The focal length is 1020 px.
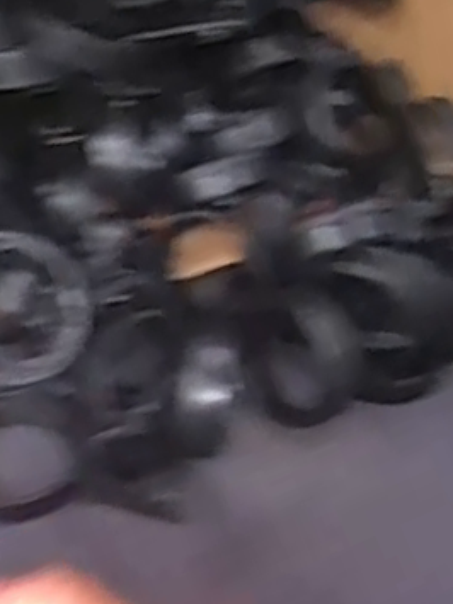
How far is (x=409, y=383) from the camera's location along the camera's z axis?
1.717ft

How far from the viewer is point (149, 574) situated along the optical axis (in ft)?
1.577

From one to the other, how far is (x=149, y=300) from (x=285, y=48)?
19.6 centimetres

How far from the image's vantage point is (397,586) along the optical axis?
0.463 m

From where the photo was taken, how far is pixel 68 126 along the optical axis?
1.997 feet

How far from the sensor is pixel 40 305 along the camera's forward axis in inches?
20.04

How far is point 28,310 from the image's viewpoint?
20.06 inches

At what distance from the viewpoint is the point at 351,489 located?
0.486 m

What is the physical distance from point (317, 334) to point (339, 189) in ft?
0.489

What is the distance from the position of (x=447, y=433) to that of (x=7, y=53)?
29.8 centimetres

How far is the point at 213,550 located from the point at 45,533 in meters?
0.083

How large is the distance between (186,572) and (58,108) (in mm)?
284

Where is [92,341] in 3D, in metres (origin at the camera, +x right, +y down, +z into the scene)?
(-0.063, 0.019, 0.496)

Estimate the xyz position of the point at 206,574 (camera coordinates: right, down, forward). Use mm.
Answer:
(-10, 129, 478)

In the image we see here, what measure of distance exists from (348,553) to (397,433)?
7.1 cm

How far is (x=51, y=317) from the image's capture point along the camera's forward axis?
20.08 inches

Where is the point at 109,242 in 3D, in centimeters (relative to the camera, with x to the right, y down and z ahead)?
(-6.2, -3.1, 56.9)

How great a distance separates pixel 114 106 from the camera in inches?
22.27
